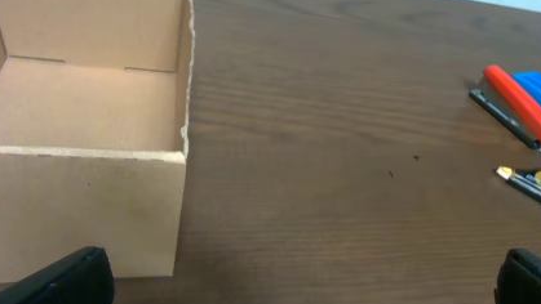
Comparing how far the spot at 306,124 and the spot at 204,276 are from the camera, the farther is the spot at 306,124.
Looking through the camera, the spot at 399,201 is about 12.7 in away.
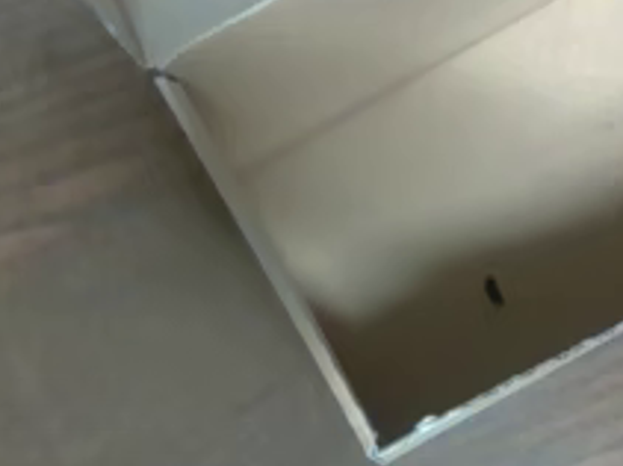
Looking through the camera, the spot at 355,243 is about 15.1 in away.
